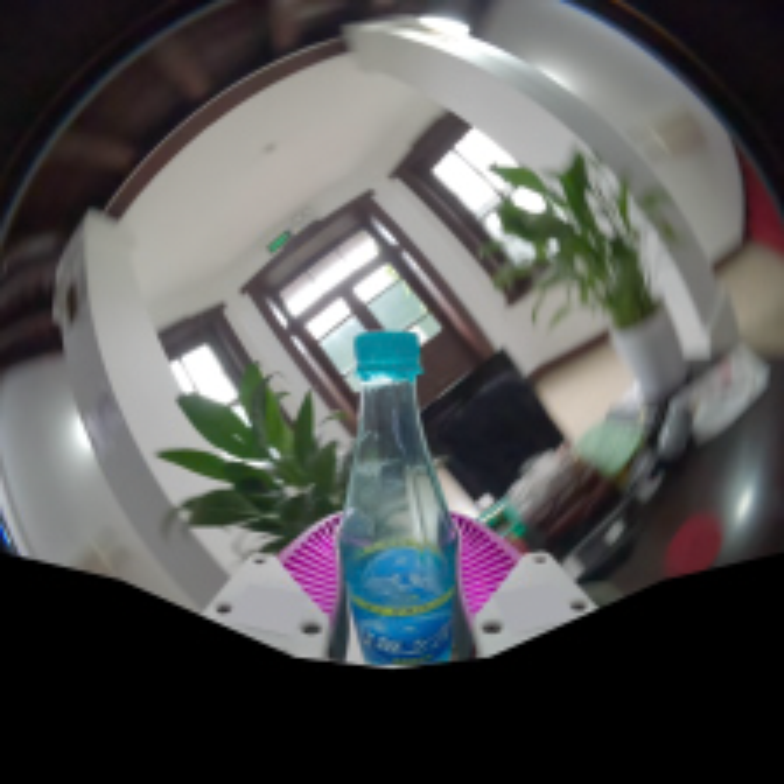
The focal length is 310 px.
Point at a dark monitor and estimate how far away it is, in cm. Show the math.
Position in the image: (498, 428)
Edges: (448, 464), (533, 396)
Span in pixels = √((533 - 448)² + (464 - 396)²) = 109 px
True span ≈ 33.9 cm
Distance from the camera = focal length × true span / span in pixels = 310 × 33.9 / 109 = 96.4 cm
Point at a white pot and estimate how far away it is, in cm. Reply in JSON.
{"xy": [645, 355], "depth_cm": 41.8}
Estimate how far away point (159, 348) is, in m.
1.21
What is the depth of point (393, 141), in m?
2.79
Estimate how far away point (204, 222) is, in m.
2.12
